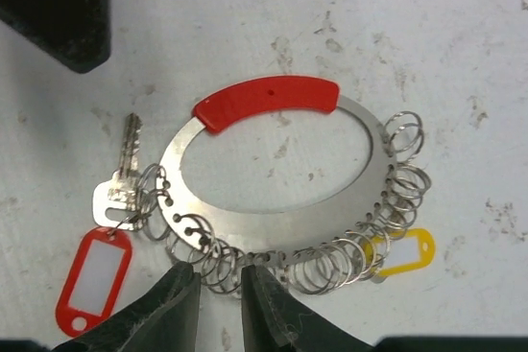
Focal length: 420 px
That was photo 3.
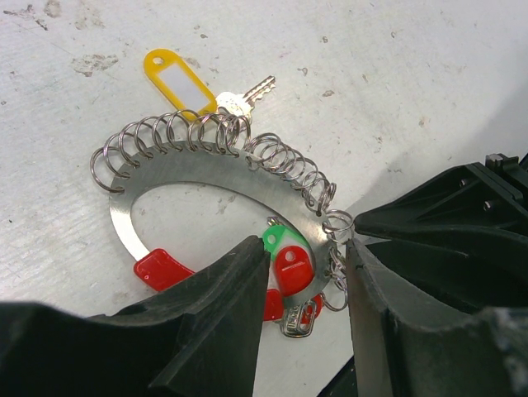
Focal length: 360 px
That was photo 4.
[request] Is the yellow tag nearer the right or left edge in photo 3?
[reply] right
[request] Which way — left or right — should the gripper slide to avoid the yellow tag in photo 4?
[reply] right
